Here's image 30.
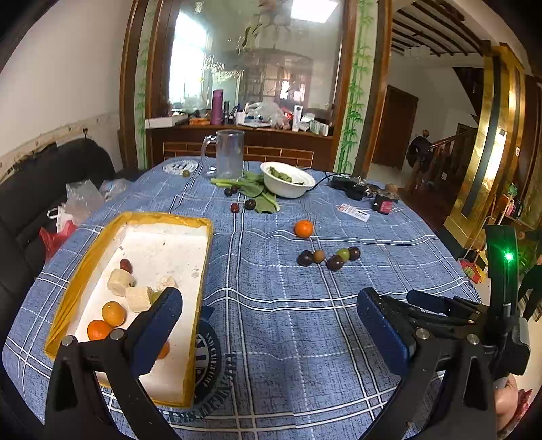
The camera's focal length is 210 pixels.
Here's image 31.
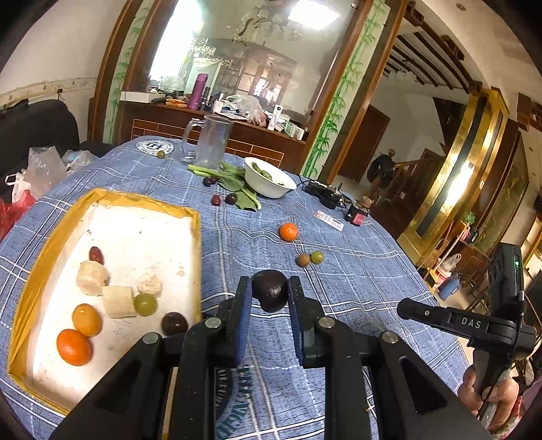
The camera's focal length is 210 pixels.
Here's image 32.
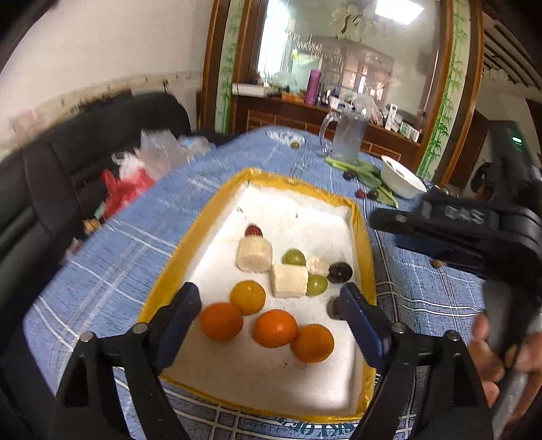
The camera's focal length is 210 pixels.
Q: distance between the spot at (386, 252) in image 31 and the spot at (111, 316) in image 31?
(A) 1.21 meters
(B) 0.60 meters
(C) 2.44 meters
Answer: B
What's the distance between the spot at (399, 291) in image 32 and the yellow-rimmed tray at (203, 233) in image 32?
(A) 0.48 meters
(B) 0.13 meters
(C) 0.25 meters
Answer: C
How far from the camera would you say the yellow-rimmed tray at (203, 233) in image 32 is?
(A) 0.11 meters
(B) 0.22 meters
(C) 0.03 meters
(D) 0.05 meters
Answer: B
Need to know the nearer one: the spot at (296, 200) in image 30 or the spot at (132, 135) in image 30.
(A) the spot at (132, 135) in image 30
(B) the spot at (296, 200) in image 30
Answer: B
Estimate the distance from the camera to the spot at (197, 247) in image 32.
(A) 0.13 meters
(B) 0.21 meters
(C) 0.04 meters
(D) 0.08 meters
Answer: B
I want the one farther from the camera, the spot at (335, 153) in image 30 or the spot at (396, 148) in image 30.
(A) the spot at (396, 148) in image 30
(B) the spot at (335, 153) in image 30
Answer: A
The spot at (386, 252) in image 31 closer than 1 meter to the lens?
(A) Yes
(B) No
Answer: A
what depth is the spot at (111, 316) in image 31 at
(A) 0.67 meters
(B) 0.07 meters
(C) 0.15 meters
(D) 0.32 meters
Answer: C
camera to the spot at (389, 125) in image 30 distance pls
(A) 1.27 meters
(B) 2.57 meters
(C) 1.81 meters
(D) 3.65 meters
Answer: D
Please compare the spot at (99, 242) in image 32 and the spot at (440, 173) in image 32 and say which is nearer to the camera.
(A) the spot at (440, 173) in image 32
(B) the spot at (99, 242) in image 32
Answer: B
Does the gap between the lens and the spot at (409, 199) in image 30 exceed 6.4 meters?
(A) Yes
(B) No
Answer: B
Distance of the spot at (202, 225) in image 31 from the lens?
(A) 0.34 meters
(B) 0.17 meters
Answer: A
